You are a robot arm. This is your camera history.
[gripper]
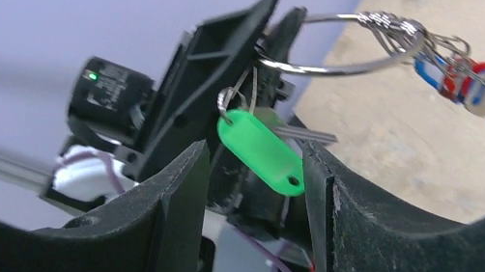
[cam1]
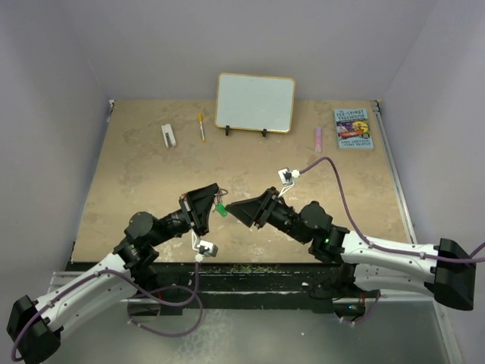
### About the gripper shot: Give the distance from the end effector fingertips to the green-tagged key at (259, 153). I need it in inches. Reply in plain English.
Something like 0.6 in.

